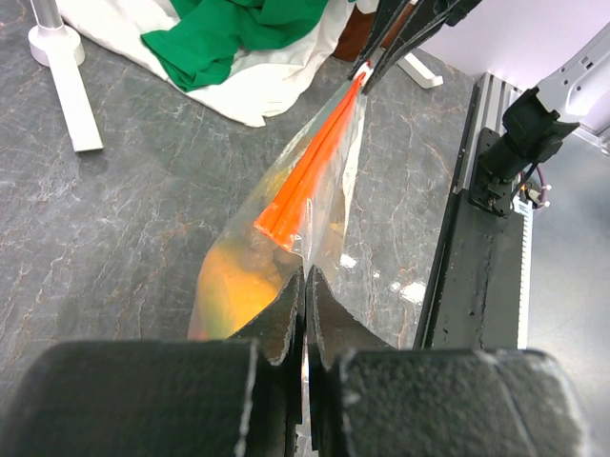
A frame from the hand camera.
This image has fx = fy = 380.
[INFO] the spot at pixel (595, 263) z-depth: 0.60 m
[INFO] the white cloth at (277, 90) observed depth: 0.56 m
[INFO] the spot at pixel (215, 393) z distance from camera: 0.03 m
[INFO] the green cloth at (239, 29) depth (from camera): 0.54 m
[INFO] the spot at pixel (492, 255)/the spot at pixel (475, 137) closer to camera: The spot at pixel (492, 255)
